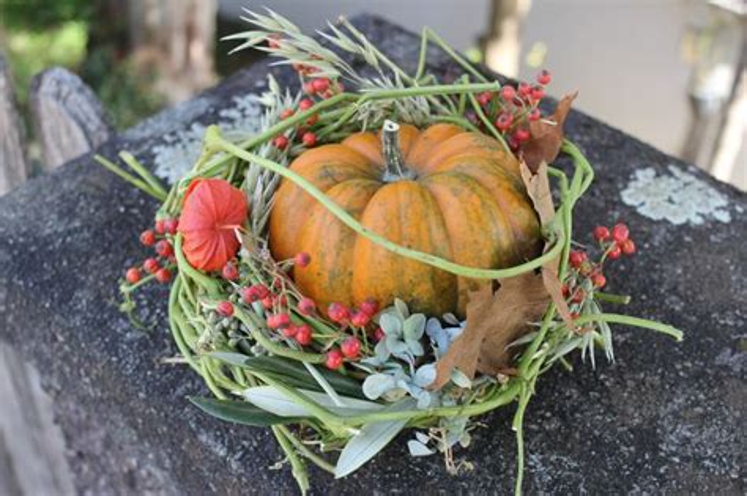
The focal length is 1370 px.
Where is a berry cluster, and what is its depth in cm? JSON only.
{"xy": [301, 307], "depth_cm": 75.7}
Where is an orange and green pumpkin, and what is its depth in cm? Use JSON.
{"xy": [405, 211], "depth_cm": 77.3}
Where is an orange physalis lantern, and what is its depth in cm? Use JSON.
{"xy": [211, 222], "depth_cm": 78.2}
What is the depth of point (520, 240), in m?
0.79
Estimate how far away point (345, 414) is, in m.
0.76
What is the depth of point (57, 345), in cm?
92.2
